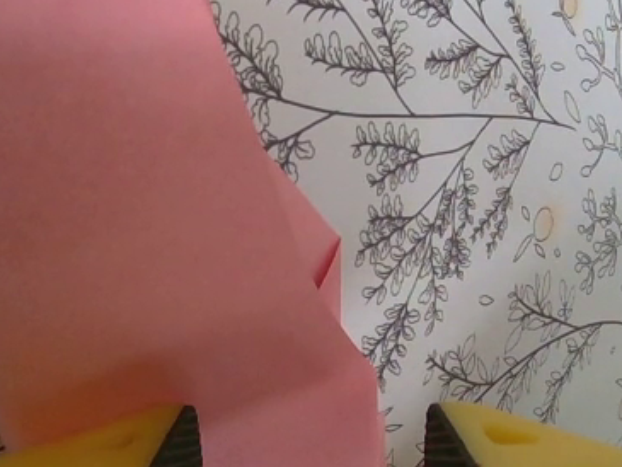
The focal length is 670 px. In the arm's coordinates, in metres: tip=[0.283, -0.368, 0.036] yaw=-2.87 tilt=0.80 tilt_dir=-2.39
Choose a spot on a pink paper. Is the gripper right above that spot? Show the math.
Pink paper: pixel (7, 120)
Where the gripper would land: (251, 400)
Error right in the picture: about -0.034 m
Error up in the picture: about 0.045 m
Picture right, in the arm's axes = (cos(yaw), sin(yaw)) = (cos(-2.87), sin(-2.87)) = (-0.963, -0.268)
Picture up, in the arm's axes = (-sin(yaw), cos(yaw)) = (0.268, -0.963)
Move = error right * picture right + error up * picture up = -0.034 * (-0.963, -0.268) + 0.045 * (0.268, -0.963) = (0.045, -0.034) m
New position = tip + move = (0.283, -0.368) + (0.045, -0.034) = (0.328, -0.402) m
Length of the move = sqrt(0.045^2 + (-0.034)^2) = 0.056 m
Lined up (within 0.02 m)? 0.056 >= 0.02, so no
